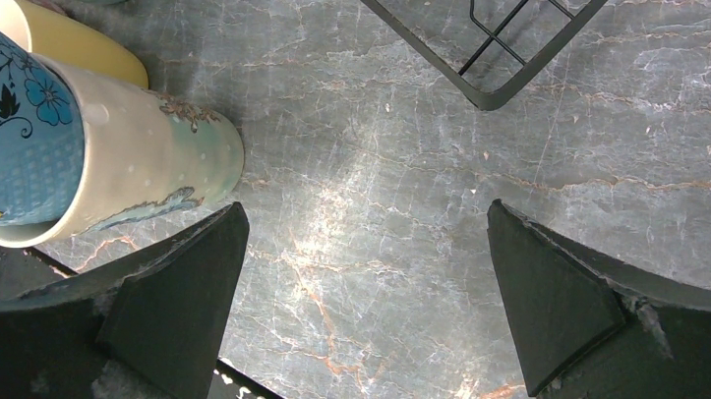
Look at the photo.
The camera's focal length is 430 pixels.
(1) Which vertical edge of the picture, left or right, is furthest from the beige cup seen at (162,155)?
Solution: right
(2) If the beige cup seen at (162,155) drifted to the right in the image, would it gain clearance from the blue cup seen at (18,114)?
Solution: yes
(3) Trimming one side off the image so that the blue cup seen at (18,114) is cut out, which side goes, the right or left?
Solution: left
